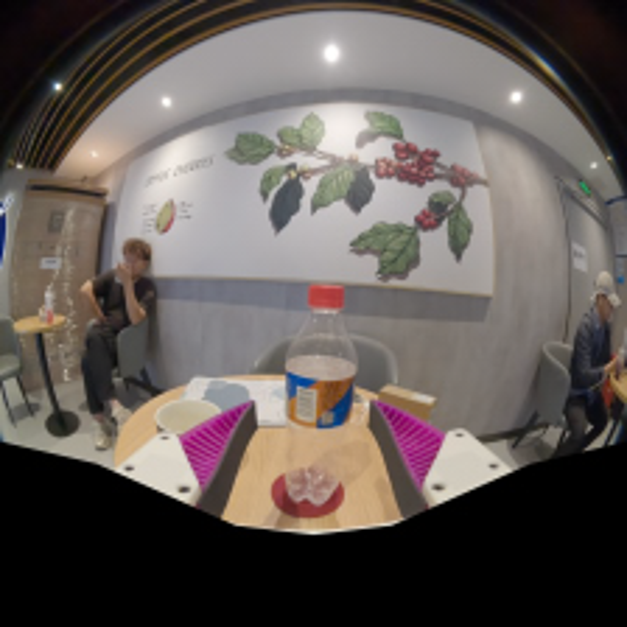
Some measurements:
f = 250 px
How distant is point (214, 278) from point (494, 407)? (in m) 2.00 meters
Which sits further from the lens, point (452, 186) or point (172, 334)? point (172, 334)
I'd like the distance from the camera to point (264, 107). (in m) 1.24 meters
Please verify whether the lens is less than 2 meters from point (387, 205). yes
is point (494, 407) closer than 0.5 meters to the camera no
